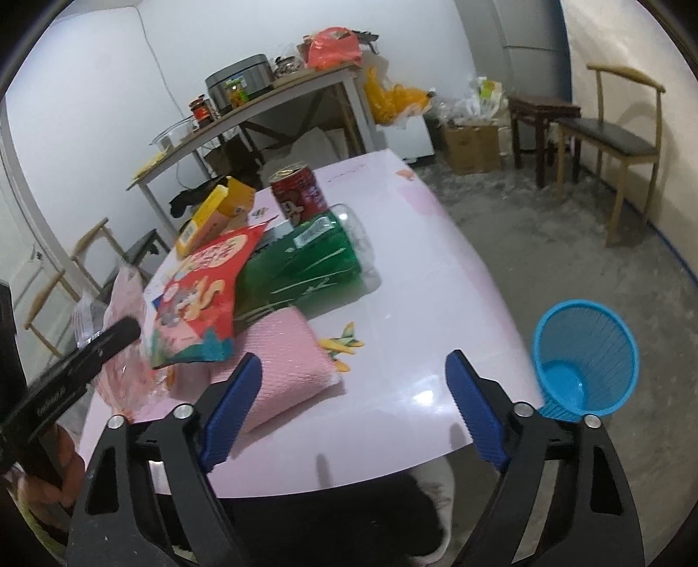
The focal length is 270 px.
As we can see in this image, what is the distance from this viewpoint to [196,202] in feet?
3.947

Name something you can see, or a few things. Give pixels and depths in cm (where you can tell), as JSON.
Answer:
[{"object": "red snack packet", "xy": [196, 301]}, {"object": "blue mesh bin", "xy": [585, 358]}, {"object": "yellow box", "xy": [218, 210], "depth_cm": 32.5}, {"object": "red drink can", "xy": [299, 192], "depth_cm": 33.4}, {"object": "pale pink table", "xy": [419, 271], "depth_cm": 27.3}, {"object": "pink cloth", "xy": [288, 362], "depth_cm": 19.8}]

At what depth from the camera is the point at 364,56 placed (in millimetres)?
1473

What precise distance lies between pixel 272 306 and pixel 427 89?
2.183 meters

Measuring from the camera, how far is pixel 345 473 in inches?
6.21

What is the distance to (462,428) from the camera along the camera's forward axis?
0.506 ft

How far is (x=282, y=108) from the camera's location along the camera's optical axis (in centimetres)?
154.0

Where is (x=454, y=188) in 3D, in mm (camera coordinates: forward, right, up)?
(1265, 517, 512)

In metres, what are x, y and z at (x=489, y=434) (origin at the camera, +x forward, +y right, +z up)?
(0.066, 0.041, -0.045)

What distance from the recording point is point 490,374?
0.573 feet

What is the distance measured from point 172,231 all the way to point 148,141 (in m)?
1.132

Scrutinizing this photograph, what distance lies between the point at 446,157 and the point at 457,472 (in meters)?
1.625

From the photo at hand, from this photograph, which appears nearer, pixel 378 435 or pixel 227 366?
pixel 378 435

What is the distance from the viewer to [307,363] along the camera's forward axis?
0.197 m

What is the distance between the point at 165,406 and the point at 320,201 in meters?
0.335

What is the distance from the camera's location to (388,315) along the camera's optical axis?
0.798 feet

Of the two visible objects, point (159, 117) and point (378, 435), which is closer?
point (378, 435)
